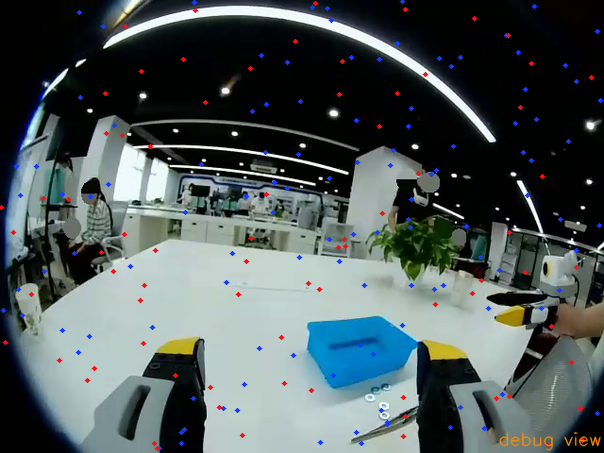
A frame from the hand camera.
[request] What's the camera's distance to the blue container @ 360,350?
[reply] 0.33 meters.
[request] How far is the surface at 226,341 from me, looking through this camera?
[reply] 0.29 meters.
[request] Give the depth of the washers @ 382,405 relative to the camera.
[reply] 0.20 meters.
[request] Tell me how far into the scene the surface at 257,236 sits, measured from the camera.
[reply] 4.68 meters.
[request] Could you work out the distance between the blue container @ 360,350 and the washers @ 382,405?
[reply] 0.14 meters.
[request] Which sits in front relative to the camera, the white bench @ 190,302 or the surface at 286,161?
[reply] The white bench @ 190,302.
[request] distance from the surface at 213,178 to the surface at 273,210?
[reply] 2.16 meters.
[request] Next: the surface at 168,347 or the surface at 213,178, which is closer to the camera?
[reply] The surface at 168,347.
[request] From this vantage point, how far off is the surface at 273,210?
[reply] 5.30 meters.
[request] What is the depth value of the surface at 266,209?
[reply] 5.29 meters.
